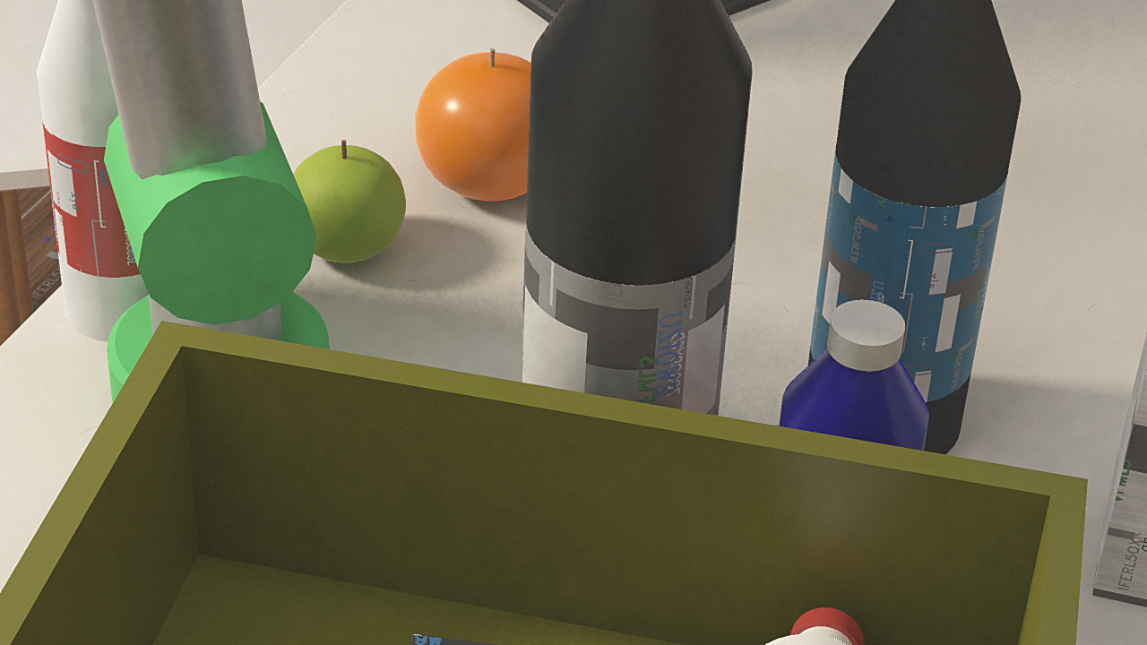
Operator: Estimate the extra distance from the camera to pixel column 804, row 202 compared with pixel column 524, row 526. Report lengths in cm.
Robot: Pixel column 804, row 202 is more remote from the camera than pixel column 524, row 526 by 29.0 cm.
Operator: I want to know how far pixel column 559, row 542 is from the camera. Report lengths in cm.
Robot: The range from the camera to pixel column 559, row 542 is 98.1 cm.
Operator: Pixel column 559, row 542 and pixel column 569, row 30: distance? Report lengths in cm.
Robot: Measured in 3D, the distance from pixel column 559, row 542 to pixel column 569, row 30 is 21.7 cm.
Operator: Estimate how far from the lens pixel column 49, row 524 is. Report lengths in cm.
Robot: Judging by eye, pixel column 49, row 524 is 87.5 cm from the camera.
